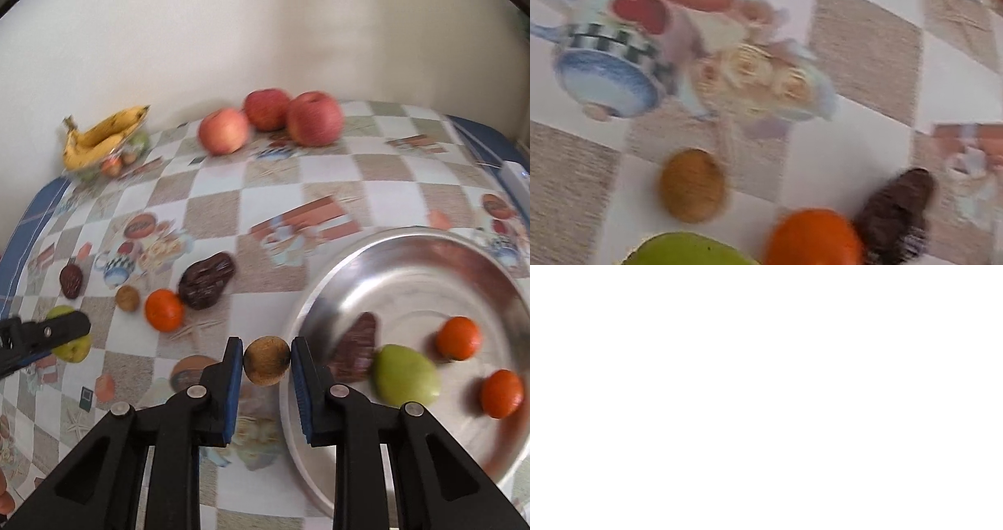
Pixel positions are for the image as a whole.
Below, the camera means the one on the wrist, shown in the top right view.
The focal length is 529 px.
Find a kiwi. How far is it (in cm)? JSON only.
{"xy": [691, 183], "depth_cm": 18.4}
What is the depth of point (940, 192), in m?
0.249
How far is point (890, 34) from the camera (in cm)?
26.5
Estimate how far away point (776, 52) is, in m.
0.238
